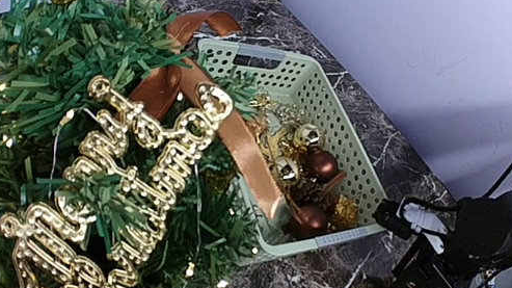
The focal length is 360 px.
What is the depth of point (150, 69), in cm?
11.5
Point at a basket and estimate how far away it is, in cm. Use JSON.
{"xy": [294, 78], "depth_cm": 55.9}
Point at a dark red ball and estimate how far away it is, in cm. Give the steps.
Pixel: (321, 166)
Endpoints: (307, 173), (335, 159)
Span in pixels = √((335 - 307)² + (173 - 159)²) = 31 px
Real span ≈ 4.4 cm
Depth = focal length × real span / span in pixels = 360 × 4.4 / 31 = 51.1 cm
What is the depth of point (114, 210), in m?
0.099
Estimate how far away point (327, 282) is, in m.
0.435
